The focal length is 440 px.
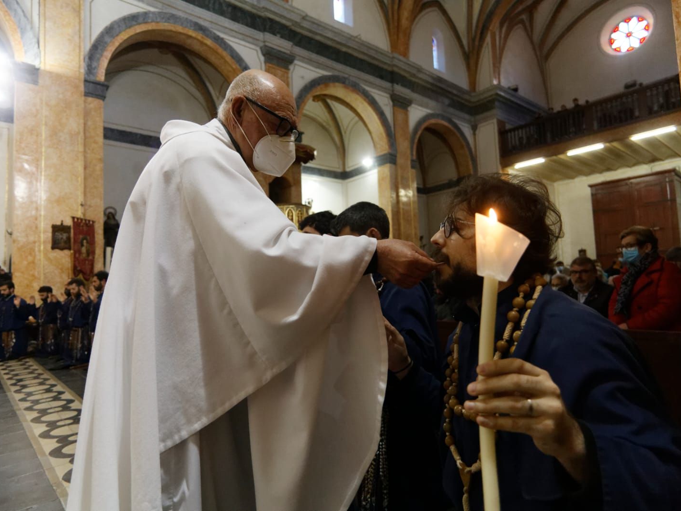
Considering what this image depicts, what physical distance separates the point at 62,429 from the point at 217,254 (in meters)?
3.80

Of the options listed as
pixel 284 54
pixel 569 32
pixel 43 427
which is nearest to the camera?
pixel 43 427

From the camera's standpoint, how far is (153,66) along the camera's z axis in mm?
12834

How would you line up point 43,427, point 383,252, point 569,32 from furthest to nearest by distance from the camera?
point 569,32, point 43,427, point 383,252

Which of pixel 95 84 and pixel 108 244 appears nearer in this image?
pixel 95 84

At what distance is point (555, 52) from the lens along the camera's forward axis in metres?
17.8

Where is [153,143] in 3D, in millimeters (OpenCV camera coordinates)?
(-5420, -3244, 12755)

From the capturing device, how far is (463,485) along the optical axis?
3.92ft

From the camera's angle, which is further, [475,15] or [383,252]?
[475,15]

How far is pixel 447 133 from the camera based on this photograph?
14.7 m

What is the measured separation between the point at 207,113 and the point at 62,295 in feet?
25.2

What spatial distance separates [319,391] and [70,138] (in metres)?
8.18

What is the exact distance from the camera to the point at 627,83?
15462mm

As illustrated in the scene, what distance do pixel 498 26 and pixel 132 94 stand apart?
490 inches

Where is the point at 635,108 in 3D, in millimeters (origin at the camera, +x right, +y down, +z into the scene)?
(8127, -4038, 11879)

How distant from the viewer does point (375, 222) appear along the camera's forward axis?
227 centimetres

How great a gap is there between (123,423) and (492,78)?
53.4 feet

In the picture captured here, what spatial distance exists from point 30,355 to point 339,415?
9.75m

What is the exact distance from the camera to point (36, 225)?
731cm

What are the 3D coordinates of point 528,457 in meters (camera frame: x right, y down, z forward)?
(0.41, 0.44, 0.95)

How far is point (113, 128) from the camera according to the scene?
12.1 m

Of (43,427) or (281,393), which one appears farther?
(43,427)

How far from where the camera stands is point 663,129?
11349 mm
